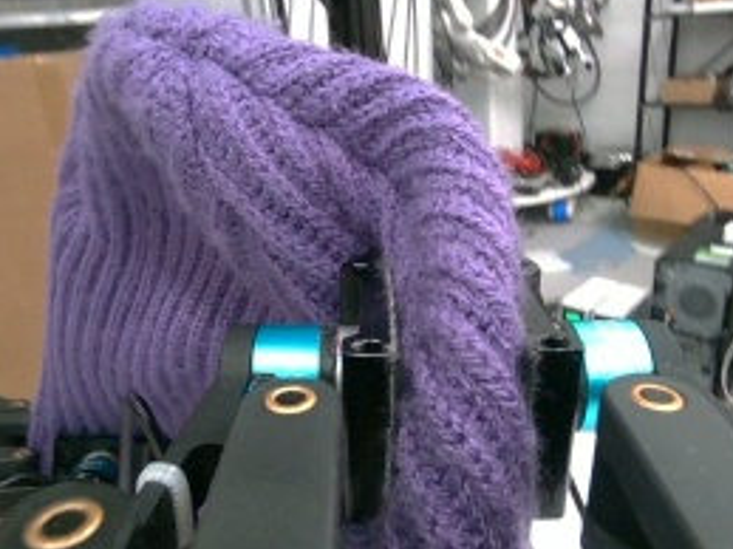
Where in the image do you see the knit, and how far from the camera (in millimeters)?
(451, 408), 81 mm
Can you estimate how far the spot at (270, 312) is from the spot at (239, 196)? (Unit: millimeters) A rough figure will do. Leave out the unit.
29
